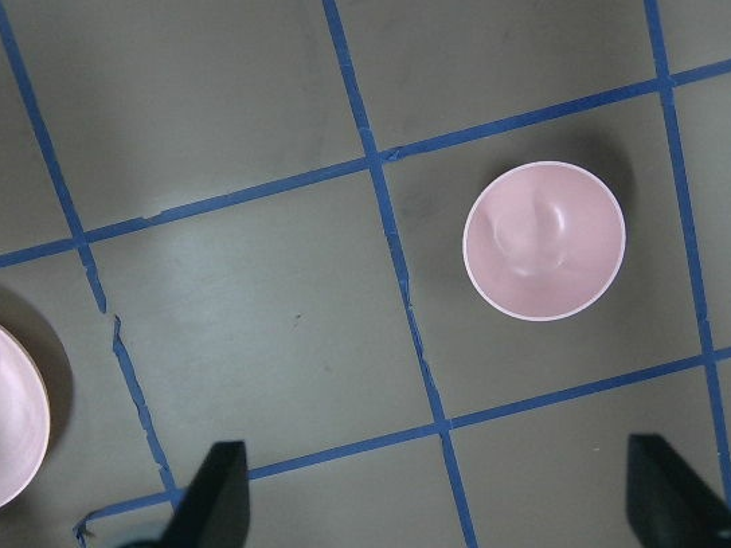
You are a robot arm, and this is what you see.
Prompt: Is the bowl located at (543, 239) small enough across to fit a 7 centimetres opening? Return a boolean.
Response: False

